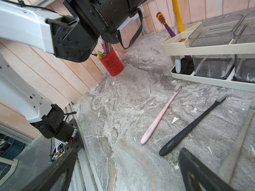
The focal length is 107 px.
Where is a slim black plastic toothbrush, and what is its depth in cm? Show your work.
Location: (191, 127)
Opposite edges: (159, 155), (227, 94)
Span in the image = √((227 - 159)² + (155 - 94)²) = 91 px
Real span ≈ 18.8 cm
Depth = focal length · real span / span in the image = 107 · 18.8 / 91 = 22.1 cm
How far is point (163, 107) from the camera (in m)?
0.306
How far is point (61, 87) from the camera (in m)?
0.660
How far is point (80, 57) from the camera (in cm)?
20.4
